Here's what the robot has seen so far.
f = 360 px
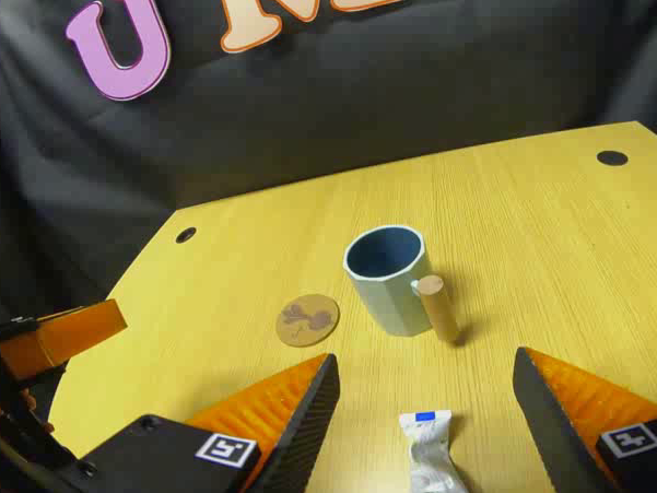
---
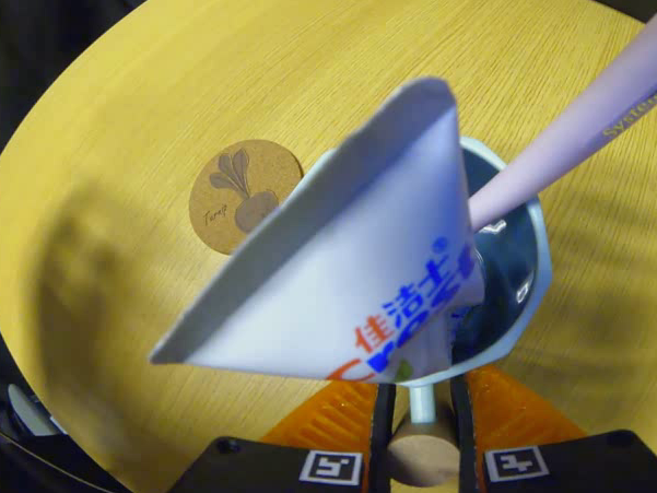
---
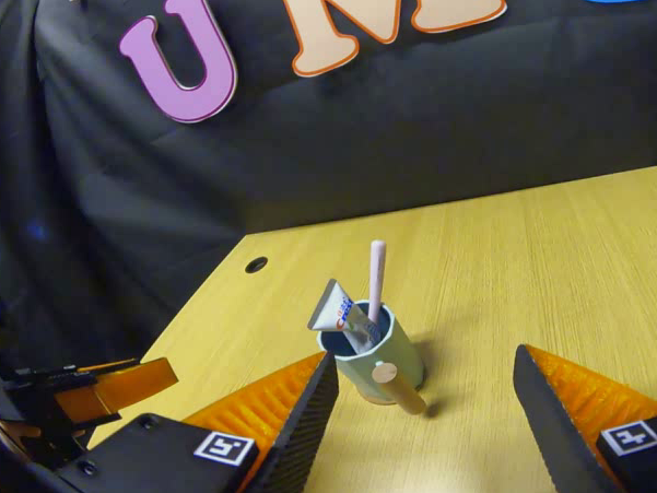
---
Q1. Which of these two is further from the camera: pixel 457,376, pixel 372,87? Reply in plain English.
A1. In terms of distance to the camera, between pixel 457,376 and pixel 372,87 the larger belongs to pixel 372,87.

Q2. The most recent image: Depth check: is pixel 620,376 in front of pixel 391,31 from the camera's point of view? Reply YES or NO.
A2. YES

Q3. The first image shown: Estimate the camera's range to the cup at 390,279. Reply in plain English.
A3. Relative to the camera, the cup at 390,279 sits at a depth of 30.3 cm.

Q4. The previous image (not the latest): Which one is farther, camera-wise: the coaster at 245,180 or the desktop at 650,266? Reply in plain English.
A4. Depth comparison of the coaster at 245,180 and the desktop at 650,266: the farther is the coaster.

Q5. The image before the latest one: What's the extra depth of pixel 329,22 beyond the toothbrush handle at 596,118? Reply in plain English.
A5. The depth of pixel 329,22 minus the depth of the toothbrush handle at 596,118 comes out to 22.8 cm.

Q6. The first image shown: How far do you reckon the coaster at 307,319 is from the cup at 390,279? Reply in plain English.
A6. The coaster at 307,319 and the cup at 390,279 are 17.1 cm apart.

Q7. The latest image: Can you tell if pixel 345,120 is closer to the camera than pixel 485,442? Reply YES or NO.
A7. NO

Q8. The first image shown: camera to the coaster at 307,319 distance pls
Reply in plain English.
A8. The distance between the camera and the coaster at 307,319 comes out to 43.5 cm.

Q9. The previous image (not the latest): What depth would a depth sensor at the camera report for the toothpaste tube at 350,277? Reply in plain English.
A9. The estimated depth of the toothpaste tube at 350,277 from the camera is 5.2 cm.

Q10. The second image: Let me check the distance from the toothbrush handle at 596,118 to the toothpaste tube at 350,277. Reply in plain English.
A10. Going straight from the toothbrush handle at 596,118 to the toothpaste tube at 350,277 covers 4.9 cm.

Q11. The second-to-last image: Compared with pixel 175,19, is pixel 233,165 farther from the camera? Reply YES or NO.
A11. NO

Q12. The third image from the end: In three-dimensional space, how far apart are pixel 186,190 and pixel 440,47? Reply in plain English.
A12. The Euclidean distance from pixel 186,190 to pixel 440,47 measures 67.6 cm.

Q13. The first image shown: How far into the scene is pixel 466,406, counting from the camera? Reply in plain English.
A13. The camera sees pixel 466,406 at a depth of 26.8 cm.

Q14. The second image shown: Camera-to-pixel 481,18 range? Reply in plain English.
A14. From the lens, pixel 481,18 is about 23.0 cm away.

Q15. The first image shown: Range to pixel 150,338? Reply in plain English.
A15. The camera sees pixel 150,338 at a depth of 52.2 cm.

